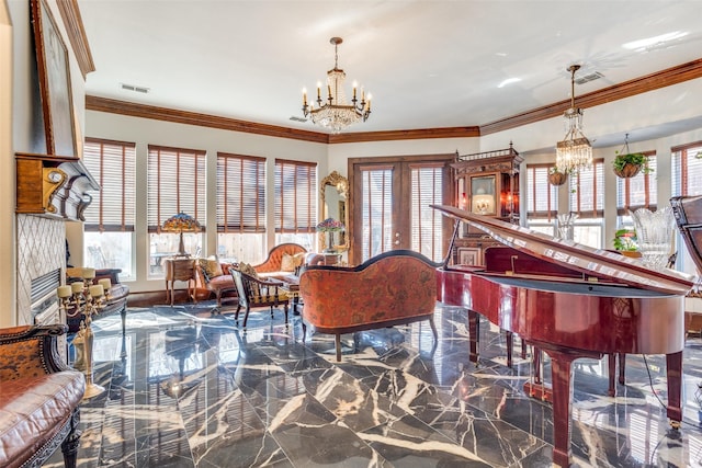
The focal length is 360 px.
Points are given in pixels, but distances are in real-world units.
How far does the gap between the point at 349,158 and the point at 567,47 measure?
14.6ft

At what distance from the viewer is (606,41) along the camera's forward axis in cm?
378

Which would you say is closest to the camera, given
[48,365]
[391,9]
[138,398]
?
[48,365]

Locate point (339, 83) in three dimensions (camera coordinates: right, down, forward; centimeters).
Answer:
(-13, -165, 393)

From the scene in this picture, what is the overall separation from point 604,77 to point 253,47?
448cm

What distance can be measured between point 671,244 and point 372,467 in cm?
365

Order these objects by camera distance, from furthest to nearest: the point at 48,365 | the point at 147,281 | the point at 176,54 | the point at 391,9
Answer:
the point at 147,281 → the point at 176,54 → the point at 391,9 → the point at 48,365

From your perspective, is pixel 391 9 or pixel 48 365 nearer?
pixel 48 365

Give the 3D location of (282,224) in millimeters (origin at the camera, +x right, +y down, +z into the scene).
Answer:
(-1382, -199, 7199)

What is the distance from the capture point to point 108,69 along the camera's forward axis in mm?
4566

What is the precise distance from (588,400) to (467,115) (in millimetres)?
5088

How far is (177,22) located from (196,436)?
3645 millimetres

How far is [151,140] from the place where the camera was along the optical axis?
5992 millimetres

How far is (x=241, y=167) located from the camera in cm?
681

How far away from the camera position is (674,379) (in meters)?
2.16

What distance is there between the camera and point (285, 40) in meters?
3.81

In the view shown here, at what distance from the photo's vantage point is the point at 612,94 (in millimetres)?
5051

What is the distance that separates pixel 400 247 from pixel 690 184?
4539 millimetres

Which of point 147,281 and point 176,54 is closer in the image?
point 176,54

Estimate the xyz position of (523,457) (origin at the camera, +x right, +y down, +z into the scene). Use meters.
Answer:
(0.92, 1.19, 1.90)

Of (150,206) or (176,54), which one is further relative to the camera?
(150,206)

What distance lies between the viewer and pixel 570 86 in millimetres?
4996

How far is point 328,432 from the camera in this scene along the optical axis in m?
2.17
